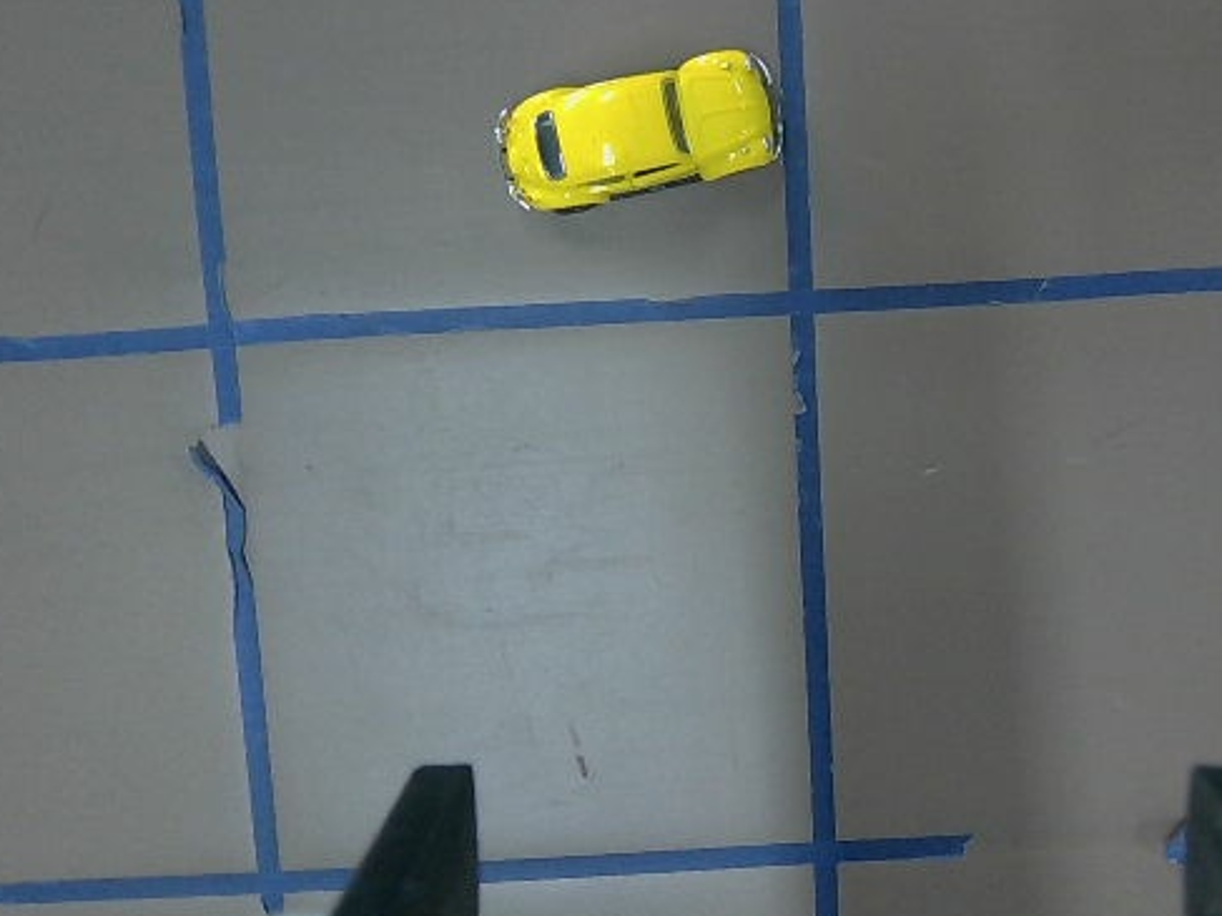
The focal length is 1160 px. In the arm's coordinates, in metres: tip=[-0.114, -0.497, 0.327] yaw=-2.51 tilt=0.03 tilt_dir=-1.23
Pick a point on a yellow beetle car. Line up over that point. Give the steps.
Yellow beetle car: pixel (583, 146)
Spot straight below the gripper: (756, 448)
Offset right in the picture ≈ -0.066 m
Offset up in the picture ≈ 0.123 m
Picture right, in the arm's axes = (cos(yaw), sin(yaw)) = (cos(-2.51), sin(-2.51)) = (-0.807, -0.590)
Picture up, in the arm's axes = (-sin(yaw), cos(yaw)) = (0.590, -0.807)
Move = offset right × picture right + offset up × picture up = -0.066 × (-0.807, -0.590) + 0.123 × (0.590, -0.807) = (0.126, -0.060) m
New position = tip + move = (-0.114, -0.497) + (0.126, -0.060) = (0.012, -0.557) m
Distance to move = √(0.126² + (-0.060)²) = 0.140 m
Already lined up (within 0.02 m)? 0.140 ≥ 0.02, so no
